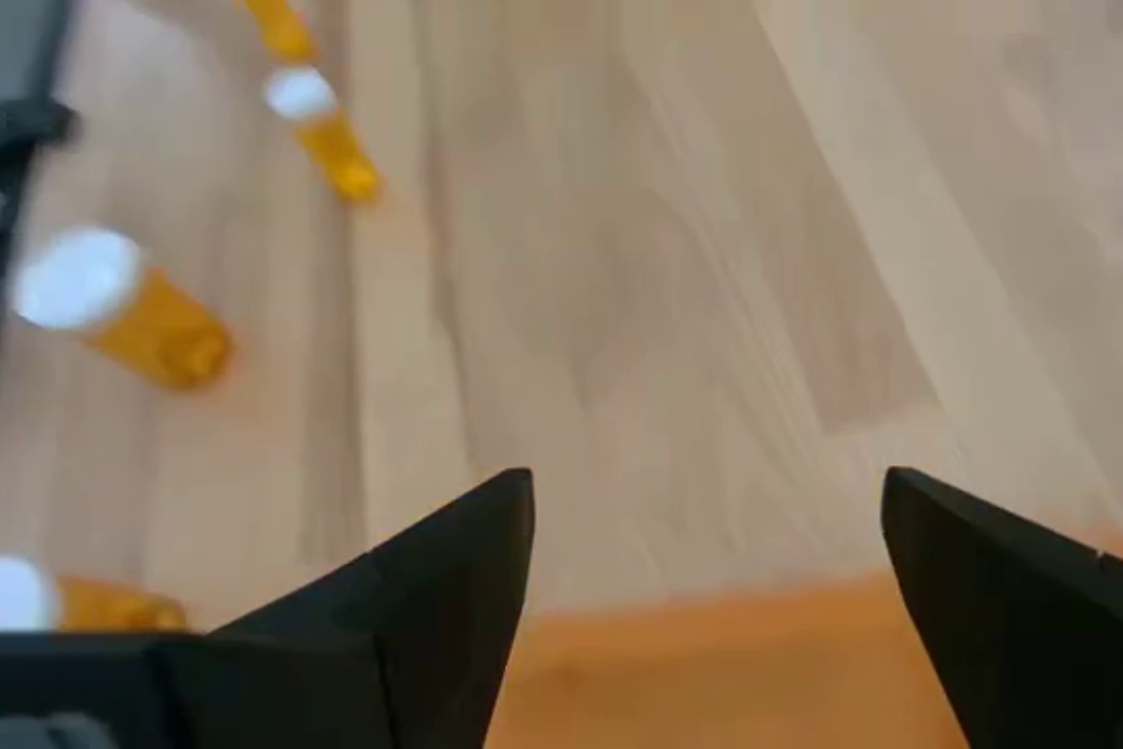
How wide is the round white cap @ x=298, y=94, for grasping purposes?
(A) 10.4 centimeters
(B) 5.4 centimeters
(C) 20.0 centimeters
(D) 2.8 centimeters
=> D
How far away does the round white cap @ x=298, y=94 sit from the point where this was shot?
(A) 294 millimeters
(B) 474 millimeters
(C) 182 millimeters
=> A
